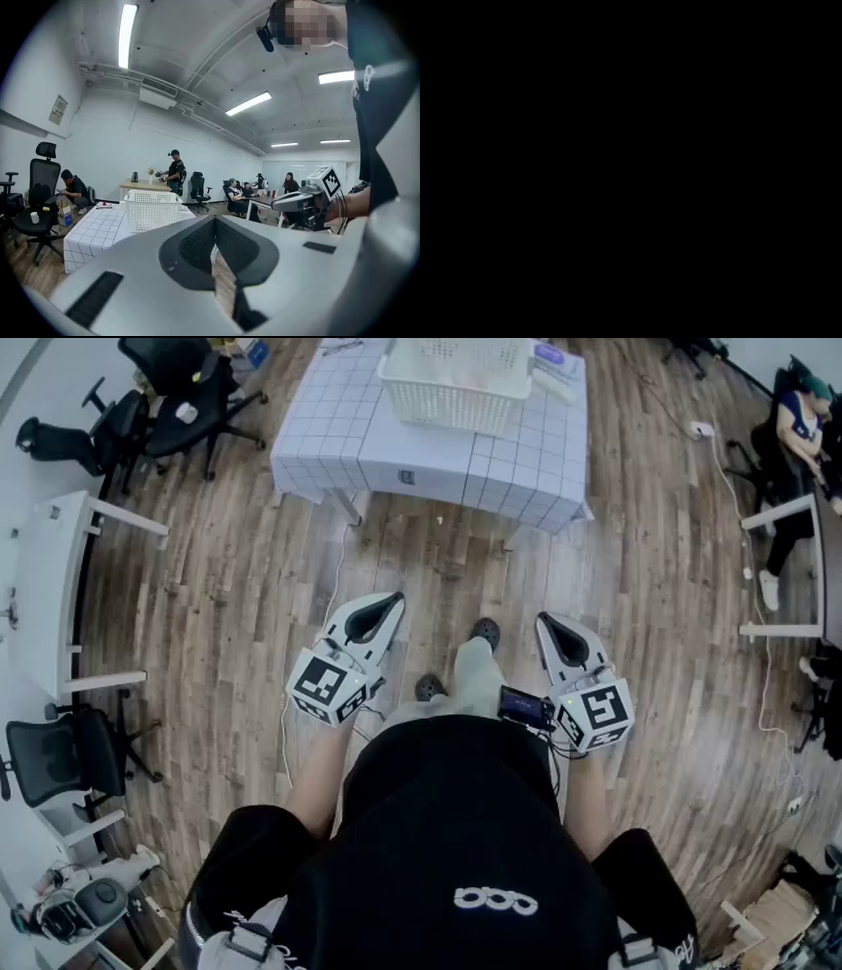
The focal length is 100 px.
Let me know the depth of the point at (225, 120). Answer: The depth is 12 feet.
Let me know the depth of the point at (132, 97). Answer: The depth is 7 feet.
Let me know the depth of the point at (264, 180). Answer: The depth is 15 feet.
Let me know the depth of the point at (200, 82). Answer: The depth is 7 feet.
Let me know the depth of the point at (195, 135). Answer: The depth is 11 feet.
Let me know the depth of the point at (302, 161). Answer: The depth is 12 feet.
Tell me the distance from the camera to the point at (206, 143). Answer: It's about 12 feet away.
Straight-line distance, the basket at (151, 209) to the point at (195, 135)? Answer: They're about 10 feet apart.
